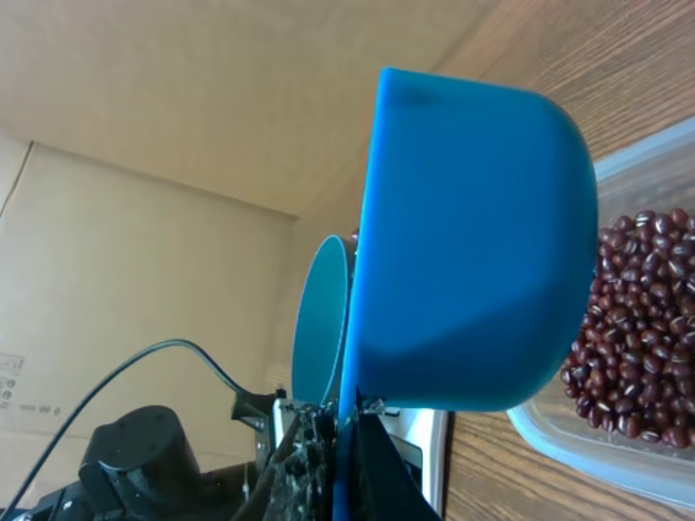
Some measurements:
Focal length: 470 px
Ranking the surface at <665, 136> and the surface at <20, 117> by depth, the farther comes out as the surface at <20, 117>.
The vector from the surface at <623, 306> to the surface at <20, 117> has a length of 117 cm.
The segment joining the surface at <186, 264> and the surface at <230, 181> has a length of 27 cm.
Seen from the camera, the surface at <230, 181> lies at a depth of 114 cm.
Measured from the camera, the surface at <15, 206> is 116 cm away.
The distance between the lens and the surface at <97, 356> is 115 cm.
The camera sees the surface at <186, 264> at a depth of 124 cm.
